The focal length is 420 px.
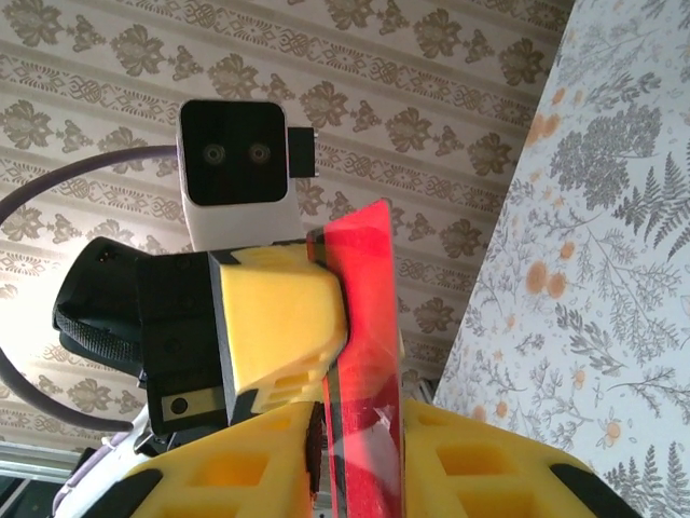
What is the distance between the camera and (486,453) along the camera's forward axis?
69 mm

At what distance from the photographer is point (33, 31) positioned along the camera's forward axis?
0.57 metres

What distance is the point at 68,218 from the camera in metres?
0.63

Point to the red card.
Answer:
[361, 313]

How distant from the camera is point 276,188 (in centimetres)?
17.7

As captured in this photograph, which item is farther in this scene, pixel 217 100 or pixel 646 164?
pixel 646 164

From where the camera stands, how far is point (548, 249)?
488mm

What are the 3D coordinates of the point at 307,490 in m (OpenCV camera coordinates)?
(-0.007, 0.039, 0.070)

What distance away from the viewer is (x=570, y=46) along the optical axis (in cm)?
53.7

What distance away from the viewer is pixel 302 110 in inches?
24.59

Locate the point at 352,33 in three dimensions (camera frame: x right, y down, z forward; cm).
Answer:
(0.5, -32.3, 60.3)

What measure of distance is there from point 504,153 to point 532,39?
6.68 inches

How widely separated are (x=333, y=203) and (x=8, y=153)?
0.48 meters

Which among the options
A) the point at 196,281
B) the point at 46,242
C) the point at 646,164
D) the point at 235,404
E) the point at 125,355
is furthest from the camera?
the point at 46,242

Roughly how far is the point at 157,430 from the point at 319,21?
1.953ft

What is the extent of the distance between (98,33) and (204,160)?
569 mm

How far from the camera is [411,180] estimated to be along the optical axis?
2.188 ft

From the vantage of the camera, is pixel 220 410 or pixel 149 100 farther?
pixel 149 100
